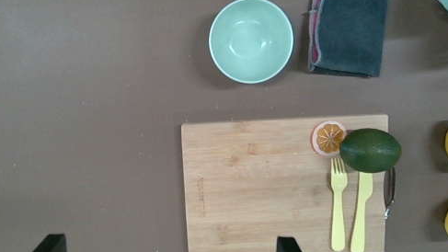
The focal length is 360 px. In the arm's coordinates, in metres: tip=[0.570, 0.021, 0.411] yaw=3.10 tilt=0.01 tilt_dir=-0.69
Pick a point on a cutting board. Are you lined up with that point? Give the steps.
Cutting board: at (270, 188)
Going straight down, the gripper lands at: (190, 125)
Gap right in the image ≈ 0.126 m
Gap up in the image ≈ -0.105 m
Image right, in the arm's axes = (cos(yaw), sin(yaw)) = (cos(3.10), sin(3.10)) = (-0.999, 0.042)
Image up, in the arm's axes = (-sin(yaw), cos(yaw)) = (-0.042, -0.999)
Move = gap right × image right + gap up × image up = 0.126 × (-0.999, 0.042) + (-0.105) × (-0.042, -0.999) = (-0.121, 0.110) m
New position = tip + move = (0.570, 0.021) + (-0.121, 0.110) = (0.449, 0.131) m
Length of the move = √((-0.121)² + 0.110²) = 0.164 m
Lined up (within 0.02 m)? 0.164 ≥ 0.02, so no
